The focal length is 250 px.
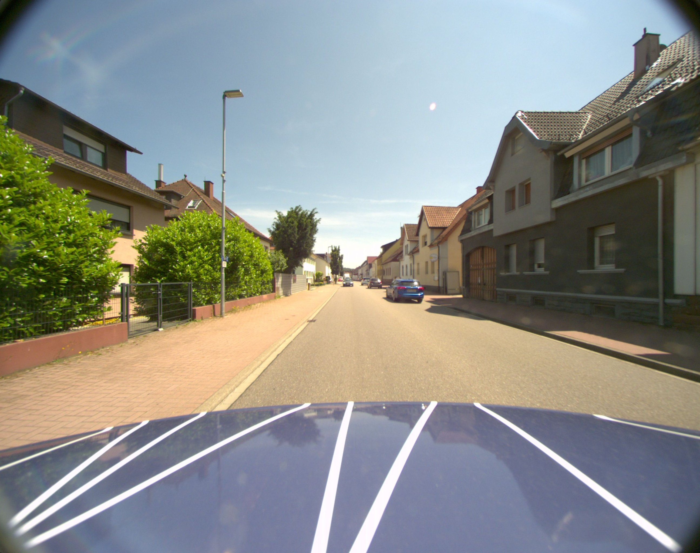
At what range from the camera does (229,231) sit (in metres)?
10.4

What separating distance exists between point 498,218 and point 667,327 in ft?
27.2

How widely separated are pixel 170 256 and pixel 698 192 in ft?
48.3

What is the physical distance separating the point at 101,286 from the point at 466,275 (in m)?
18.5

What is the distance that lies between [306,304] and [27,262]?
11.2 meters

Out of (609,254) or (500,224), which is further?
(500,224)

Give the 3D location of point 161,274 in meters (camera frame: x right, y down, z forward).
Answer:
(-6.17, -0.16, 7.99)

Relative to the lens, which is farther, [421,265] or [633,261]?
[421,265]

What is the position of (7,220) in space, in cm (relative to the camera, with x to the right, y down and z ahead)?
(-517, -88, 370)

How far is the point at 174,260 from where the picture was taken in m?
7.99

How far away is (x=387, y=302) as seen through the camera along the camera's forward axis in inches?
641

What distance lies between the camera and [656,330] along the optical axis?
6853 millimetres

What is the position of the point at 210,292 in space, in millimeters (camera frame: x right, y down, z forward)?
(-5194, 500, 9068)

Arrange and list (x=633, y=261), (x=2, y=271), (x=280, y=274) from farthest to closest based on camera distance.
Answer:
(x=280, y=274) → (x=633, y=261) → (x=2, y=271)

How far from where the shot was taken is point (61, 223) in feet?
14.3

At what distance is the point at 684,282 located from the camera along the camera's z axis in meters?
6.26

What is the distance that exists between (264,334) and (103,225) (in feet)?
14.0

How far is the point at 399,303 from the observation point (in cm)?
1473

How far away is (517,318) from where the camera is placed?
924 centimetres

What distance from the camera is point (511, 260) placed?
43.2ft

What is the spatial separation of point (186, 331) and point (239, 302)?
4184mm

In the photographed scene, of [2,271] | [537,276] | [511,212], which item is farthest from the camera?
[511,212]

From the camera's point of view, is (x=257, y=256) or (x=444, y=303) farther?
(x=444, y=303)
